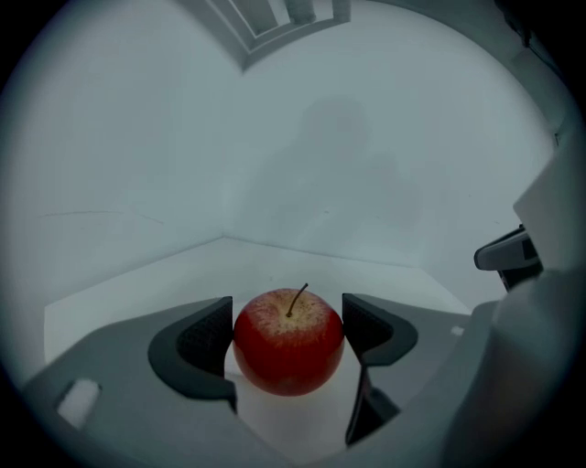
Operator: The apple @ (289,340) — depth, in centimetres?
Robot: 7.1 cm
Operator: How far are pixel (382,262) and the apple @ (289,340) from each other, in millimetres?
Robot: 492 mm
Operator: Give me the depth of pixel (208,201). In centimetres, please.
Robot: 45.9 cm
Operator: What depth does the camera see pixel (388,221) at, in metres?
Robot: 0.418 m
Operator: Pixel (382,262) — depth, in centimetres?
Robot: 44.1 cm
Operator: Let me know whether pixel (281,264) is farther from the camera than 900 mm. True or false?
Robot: False
